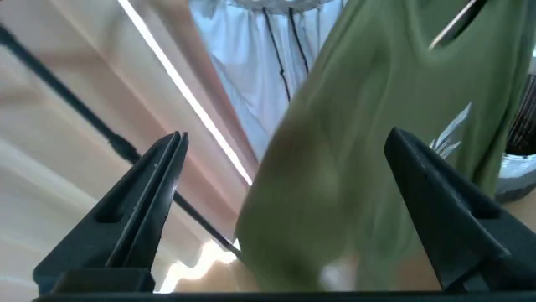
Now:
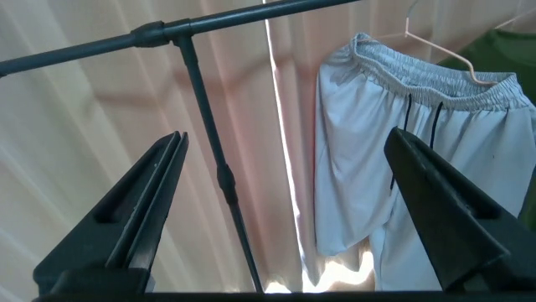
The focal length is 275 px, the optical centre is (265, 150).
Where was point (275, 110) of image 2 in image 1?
[175, 63]
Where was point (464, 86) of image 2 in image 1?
out of view
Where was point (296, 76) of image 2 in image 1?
[179, 21]
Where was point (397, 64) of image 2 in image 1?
out of view
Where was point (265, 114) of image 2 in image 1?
[166, 71]
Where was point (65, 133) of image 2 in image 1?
out of view
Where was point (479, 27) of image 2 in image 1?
out of view
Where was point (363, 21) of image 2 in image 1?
out of view
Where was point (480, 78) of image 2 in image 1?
out of view
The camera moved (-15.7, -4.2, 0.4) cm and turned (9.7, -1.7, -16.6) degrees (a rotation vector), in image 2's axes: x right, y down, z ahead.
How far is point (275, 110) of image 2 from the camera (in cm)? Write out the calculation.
In image 1: (175, 63)
Lens distortion: small
Corrected for the turn = (175, 63) rotated by (-9.7, 1.7, 16.6) degrees = (208, 92)
Disparity in x = 208 - 275 = -67 px
Pixels from centre = 208 - 265 = -57 px
Depth = (focal length · move right - pixels from centre · move ahead) / disparity = (275 · (-15.7) - (-57) · 0.4) / (-67) = (-4317.5 - (-22.8)) / (-67) = -4294.7 / (-67) = 64.1 cm
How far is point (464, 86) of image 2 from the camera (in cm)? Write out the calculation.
In image 1: out of view, so can't triangulate
Depth ≈ 34.9 cm
